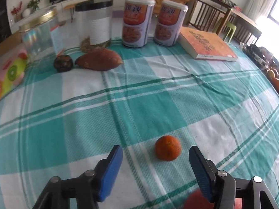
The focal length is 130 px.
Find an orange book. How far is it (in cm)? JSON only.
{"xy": [208, 45], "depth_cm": 32.1}
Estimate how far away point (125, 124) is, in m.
0.175
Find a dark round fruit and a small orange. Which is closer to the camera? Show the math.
Dark round fruit: at (63, 64), depth ≈ 18.7 cm
Small orange: at (168, 148), depth ≈ 14.6 cm
Compare the depths: 14.6 < 18.7
Closer: small orange
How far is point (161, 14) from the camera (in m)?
0.241
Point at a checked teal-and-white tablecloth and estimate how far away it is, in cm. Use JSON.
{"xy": [135, 105], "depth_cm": 19.4}
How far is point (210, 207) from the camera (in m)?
0.086
